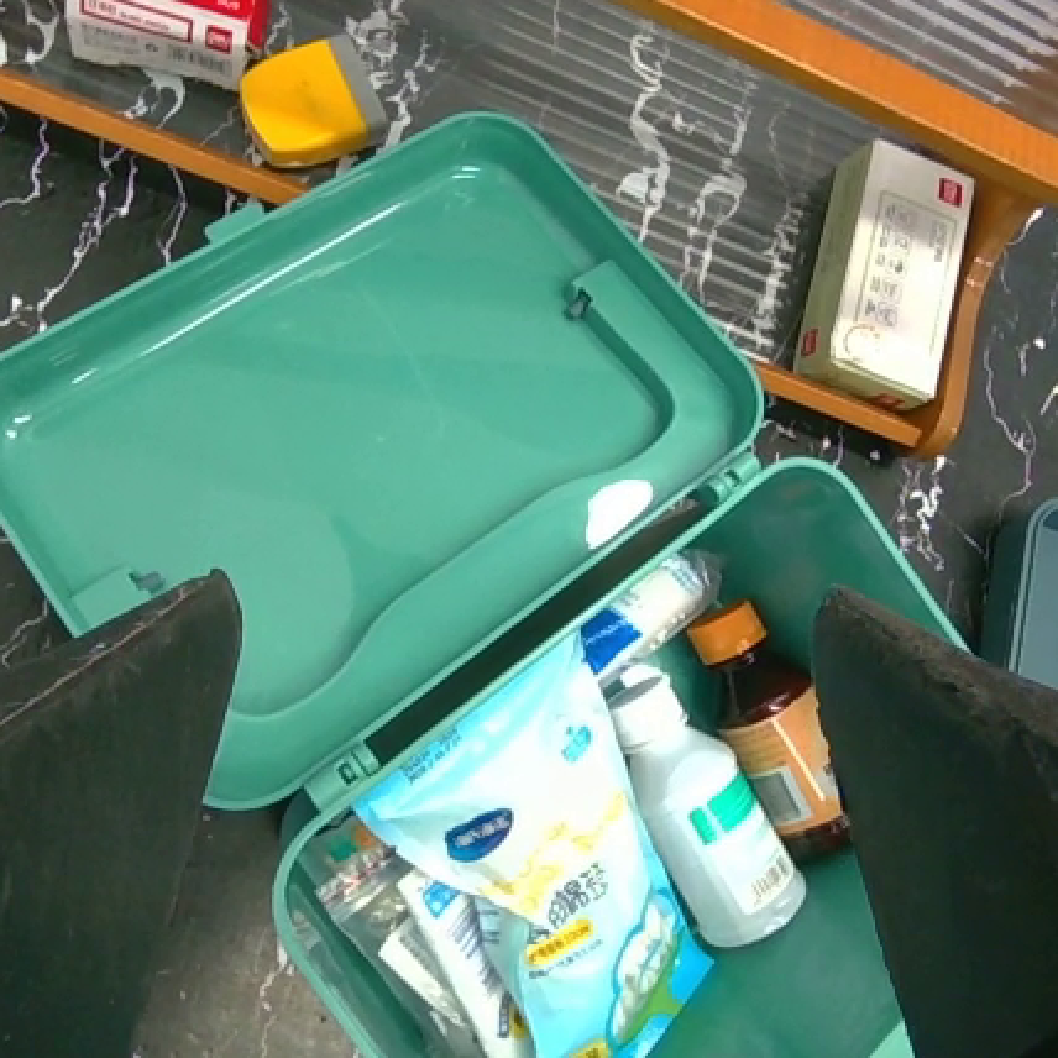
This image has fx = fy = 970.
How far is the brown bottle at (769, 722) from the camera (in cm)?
37.8
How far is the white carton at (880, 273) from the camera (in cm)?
43.3
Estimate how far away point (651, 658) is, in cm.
40.0
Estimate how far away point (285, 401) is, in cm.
31.2
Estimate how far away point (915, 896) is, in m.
0.11
